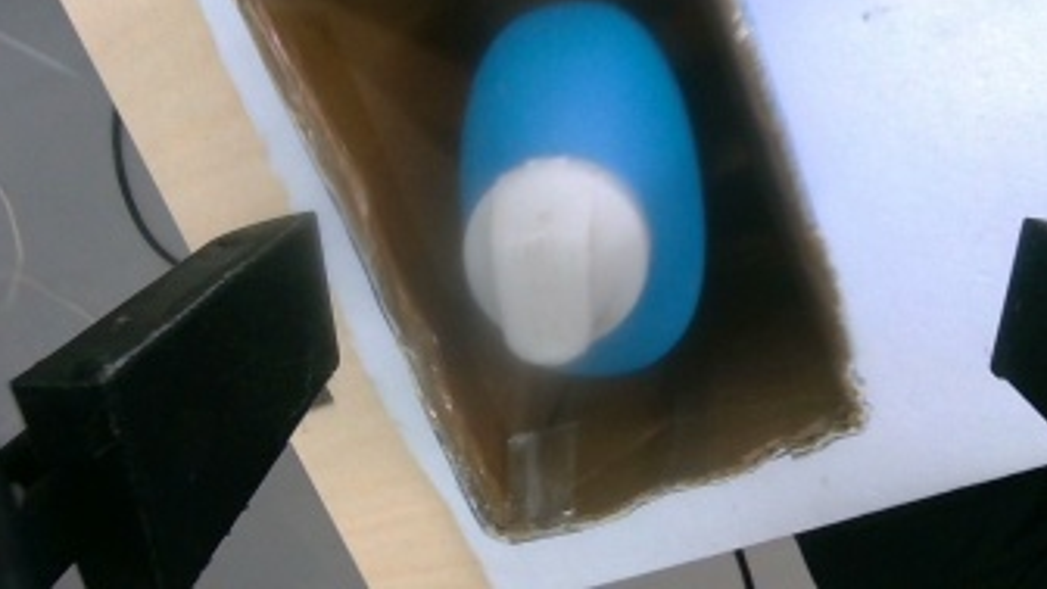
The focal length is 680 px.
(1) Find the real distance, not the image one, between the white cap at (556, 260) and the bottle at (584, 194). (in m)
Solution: 0.012 metres
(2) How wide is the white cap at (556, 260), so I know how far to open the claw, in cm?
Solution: 3.1 centimetres
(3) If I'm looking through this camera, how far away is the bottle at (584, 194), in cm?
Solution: 11.2 centimetres
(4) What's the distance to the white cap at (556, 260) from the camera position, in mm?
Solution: 109 millimetres
